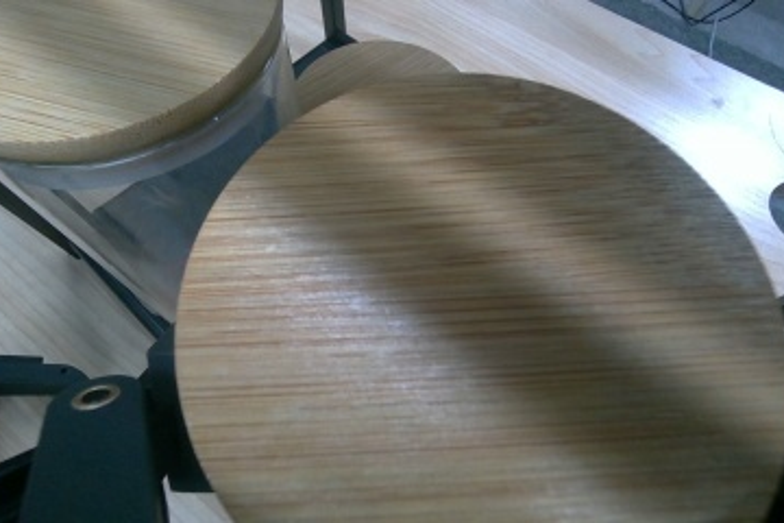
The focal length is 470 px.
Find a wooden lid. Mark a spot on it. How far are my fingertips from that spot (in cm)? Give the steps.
Where the fingertips would meet: pixel (430, 297), depth ≈ 11.2 cm
Wooden lid: pixel (482, 347), depth ≈ 6.0 cm
Ahead = object depth - fingertip depth = 6.0 - 11.2 = -5.2 cm
Right of the fingertips ≈ 0.2 cm
Down from the fingertips ≈ 0.3 cm
Distance = √(ahead² + right² + down²) = √((-5.2)² + 0.2² + 0.3²) = 5.2 cm
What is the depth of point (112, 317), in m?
0.236
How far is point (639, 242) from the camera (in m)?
0.065
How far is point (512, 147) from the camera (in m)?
0.070
